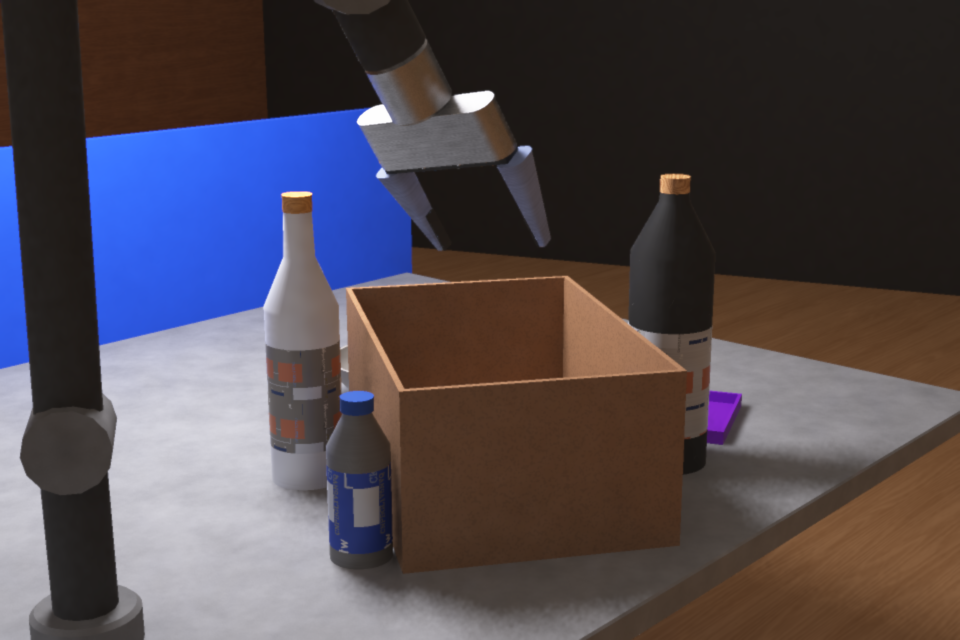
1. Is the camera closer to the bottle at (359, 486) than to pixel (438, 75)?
no
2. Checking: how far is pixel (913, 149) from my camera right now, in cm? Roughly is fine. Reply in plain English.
The depth is 450 centimeters.
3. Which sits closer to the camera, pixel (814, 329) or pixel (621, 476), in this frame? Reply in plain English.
Looks like pixel (621, 476).
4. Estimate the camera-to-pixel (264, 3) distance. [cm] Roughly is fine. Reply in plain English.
That's 538 centimeters.
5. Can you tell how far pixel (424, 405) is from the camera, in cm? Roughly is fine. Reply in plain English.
111 centimeters or so.
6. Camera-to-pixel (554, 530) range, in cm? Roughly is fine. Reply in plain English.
About 117 centimeters from the camera.
